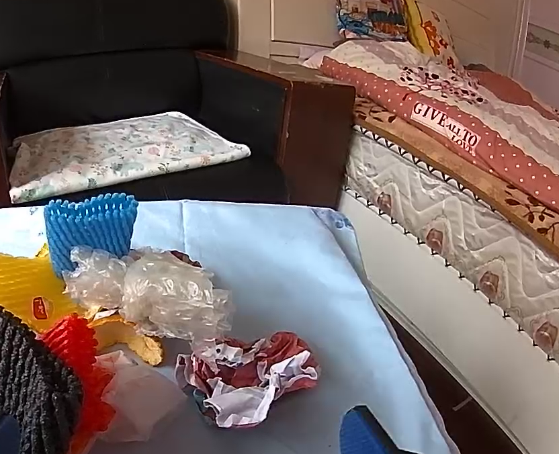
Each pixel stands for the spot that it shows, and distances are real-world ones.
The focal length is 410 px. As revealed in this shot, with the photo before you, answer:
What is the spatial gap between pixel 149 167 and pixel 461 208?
609 mm

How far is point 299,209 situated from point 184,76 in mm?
886

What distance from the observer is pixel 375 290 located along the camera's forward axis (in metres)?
1.01

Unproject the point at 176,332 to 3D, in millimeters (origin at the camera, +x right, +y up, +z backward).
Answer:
(-55, -56, -211)

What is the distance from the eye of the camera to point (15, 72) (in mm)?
881

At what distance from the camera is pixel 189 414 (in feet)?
0.71

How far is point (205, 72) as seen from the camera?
3.679 ft

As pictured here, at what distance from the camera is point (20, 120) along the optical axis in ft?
2.96

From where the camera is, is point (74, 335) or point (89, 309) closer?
point (74, 335)

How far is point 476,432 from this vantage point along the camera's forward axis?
78.6 centimetres

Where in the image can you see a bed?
(547, 188)

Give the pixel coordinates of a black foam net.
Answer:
(6,397)

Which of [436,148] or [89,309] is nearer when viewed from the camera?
[89,309]

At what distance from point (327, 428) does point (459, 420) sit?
77.5 centimetres

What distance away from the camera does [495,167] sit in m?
0.72

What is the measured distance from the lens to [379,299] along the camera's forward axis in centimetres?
100.8

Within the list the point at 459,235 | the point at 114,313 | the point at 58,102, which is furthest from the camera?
the point at 58,102

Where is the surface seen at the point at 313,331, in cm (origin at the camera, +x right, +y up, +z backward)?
(2.6, -7.4, -29.5)

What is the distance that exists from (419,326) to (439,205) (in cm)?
28.1

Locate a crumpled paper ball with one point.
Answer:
(244, 379)
